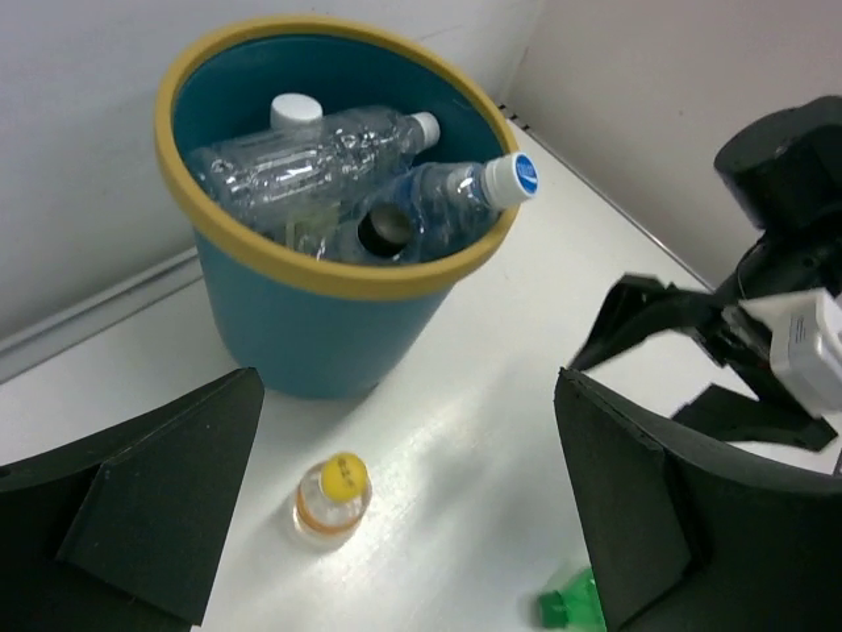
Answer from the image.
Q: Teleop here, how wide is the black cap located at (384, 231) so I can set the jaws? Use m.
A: 0.033 m.
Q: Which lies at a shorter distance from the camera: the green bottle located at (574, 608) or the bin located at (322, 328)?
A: The bin.
